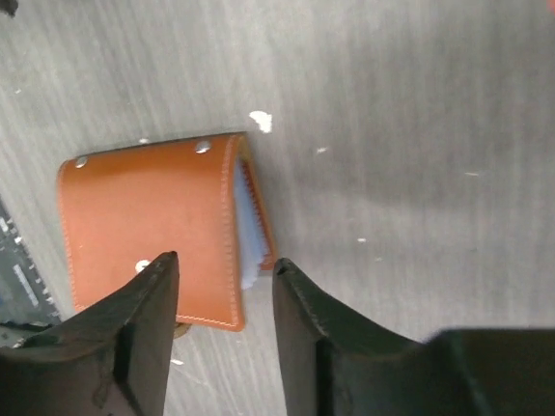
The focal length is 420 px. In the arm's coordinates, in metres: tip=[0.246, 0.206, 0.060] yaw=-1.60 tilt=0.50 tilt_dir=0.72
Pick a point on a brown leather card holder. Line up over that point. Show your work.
Brown leather card holder: at (148, 198)
Spot straight below the gripper: (264, 202)
Offset right in the picture ~ -0.050 m
Offset up in the picture ~ 0.002 m
Picture right, in the arm's axes = (cos(yaw), sin(yaw)) = (cos(-1.60), sin(-1.60)) = (-0.029, -1.000)
Picture up, in the arm's axes = (-sin(yaw), cos(yaw)) = (1.000, -0.029)
Move = offset right * picture right + offset up * picture up = -0.050 * (-0.029, -1.000) + 0.002 * (1.000, -0.029) = (0.003, 0.050) m
Goal = tip + move = (0.246, 0.206) + (0.003, 0.050) = (0.249, 0.256) m
Length of the move = sqrt(0.003**2 + 0.050**2) = 0.050 m
Lined up before the move (within 0.02 m)? 0.050 >= 0.02, so no
